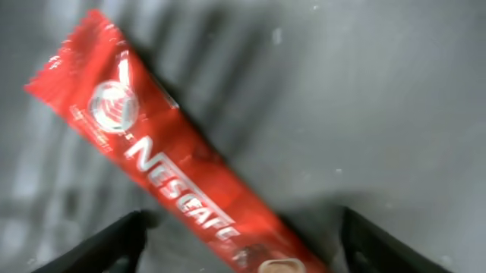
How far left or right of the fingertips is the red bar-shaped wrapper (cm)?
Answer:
Left by 4.3 centimeters
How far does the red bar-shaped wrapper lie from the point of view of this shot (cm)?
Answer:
7.2 centimeters
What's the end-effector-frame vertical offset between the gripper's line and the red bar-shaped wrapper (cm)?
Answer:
Up by 5.5 centimeters
